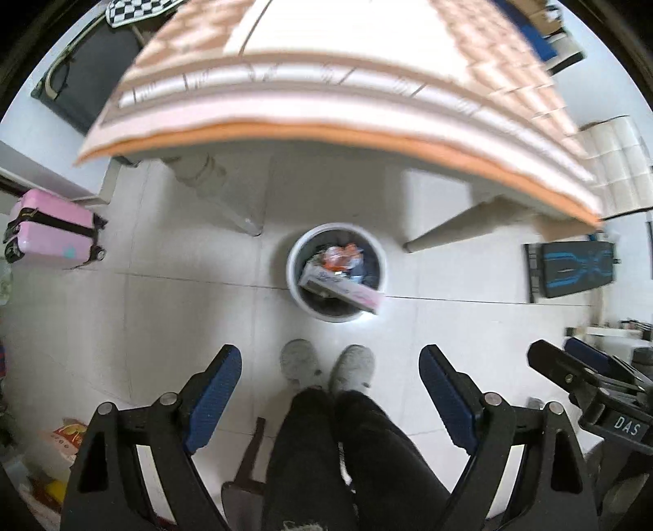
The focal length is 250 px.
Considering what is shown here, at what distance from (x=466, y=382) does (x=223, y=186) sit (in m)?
0.466

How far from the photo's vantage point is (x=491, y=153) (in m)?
0.172

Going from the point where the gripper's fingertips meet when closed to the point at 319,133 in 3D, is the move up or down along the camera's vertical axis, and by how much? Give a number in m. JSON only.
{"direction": "up", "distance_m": 0.139}

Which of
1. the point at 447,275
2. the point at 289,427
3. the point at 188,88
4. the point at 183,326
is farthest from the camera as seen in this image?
the point at 447,275

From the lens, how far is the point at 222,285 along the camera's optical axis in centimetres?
82.6

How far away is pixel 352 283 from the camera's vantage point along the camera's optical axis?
0.613m

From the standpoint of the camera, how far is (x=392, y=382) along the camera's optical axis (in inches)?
34.25

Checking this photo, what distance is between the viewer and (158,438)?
0.181 feet

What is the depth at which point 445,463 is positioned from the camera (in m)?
0.874

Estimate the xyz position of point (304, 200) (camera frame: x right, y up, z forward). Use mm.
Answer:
(-87, 280, 879)

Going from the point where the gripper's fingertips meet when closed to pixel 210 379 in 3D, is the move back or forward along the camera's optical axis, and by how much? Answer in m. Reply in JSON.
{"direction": "back", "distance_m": 0.041}

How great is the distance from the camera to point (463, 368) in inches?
35.73

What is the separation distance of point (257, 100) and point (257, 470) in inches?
45.78

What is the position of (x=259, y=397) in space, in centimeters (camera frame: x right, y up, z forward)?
(-25.2, -43.6, 81.6)

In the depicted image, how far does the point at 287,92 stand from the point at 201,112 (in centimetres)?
7.2

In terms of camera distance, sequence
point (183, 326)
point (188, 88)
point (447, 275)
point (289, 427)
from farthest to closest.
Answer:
point (447, 275) → point (183, 326) → point (289, 427) → point (188, 88)

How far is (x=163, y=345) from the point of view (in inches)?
30.83

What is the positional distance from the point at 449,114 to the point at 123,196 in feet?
3.993

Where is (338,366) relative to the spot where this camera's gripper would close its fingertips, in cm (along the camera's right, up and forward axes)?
(3.5, -27.1, 69.9)

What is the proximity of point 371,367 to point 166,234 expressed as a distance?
0.906m

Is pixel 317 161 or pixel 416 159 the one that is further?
pixel 317 161

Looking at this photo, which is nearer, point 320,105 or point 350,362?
point 320,105

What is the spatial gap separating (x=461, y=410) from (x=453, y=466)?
1342mm

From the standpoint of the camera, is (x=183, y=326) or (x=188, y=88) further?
(x=183, y=326)

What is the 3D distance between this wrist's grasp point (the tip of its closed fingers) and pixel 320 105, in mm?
169

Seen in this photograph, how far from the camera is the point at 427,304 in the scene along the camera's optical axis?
0.903m

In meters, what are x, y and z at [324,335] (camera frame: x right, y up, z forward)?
(-0.014, -0.201, 0.856)
